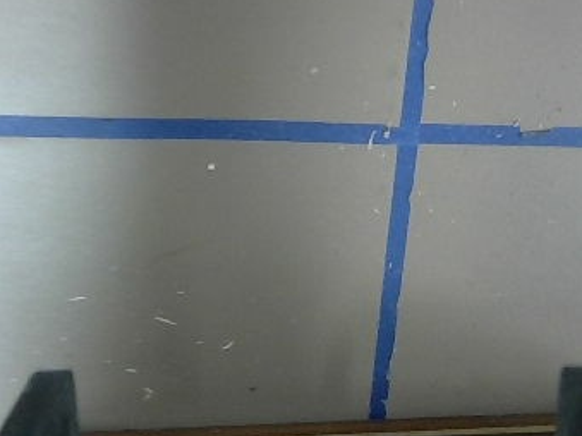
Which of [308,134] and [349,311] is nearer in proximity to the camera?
[308,134]

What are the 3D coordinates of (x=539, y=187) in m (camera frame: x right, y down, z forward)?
(0.122, -0.015, 0.400)

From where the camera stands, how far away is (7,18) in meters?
0.341

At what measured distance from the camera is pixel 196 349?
410 mm

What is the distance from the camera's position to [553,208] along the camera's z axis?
40.5 cm

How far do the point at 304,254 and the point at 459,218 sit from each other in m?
0.078

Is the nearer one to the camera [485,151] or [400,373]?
[485,151]

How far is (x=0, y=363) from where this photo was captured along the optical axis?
40.1 centimetres

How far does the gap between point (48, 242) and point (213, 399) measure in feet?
0.391

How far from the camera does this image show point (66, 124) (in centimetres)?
36.1

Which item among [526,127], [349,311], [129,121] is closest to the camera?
[129,121]

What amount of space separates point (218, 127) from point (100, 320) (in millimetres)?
115

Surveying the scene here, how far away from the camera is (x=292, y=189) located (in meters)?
0.385

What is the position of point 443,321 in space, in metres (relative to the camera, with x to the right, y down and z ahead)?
(0.079, 0.053, 0.421)

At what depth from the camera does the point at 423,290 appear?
0.413 metres

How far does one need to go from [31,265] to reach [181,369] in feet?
0.305

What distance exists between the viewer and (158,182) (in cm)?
37.6

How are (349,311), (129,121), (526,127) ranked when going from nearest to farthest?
1. (129,121)
2. (526,127)
3. (349,311)

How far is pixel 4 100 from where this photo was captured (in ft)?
1.161

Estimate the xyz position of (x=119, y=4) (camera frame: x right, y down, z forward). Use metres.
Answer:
(-0.075, -0.094, 0.345)

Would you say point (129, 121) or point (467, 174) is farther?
point (467, 174)

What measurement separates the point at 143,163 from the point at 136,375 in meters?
0.113

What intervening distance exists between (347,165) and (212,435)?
0.515 ft
